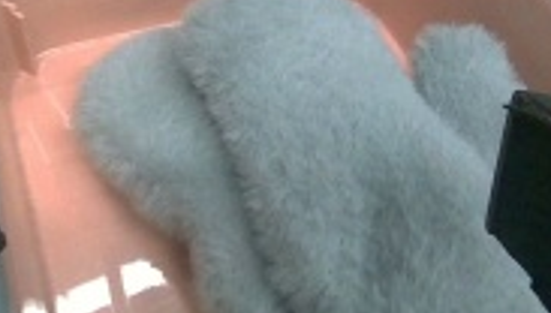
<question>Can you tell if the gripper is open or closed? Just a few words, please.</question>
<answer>Can't tell from this view</answer>
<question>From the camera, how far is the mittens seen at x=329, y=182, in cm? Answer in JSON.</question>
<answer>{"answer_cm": 18.4}</answer>
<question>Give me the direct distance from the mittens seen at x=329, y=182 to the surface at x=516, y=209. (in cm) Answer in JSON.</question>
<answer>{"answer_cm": 8.7}</answer>
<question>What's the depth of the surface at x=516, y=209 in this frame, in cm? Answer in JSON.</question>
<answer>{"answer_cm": 10.0}</answer>
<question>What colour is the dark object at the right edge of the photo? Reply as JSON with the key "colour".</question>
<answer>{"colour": "black"}</answer>
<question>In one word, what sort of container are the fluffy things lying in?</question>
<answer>Bin</answer>
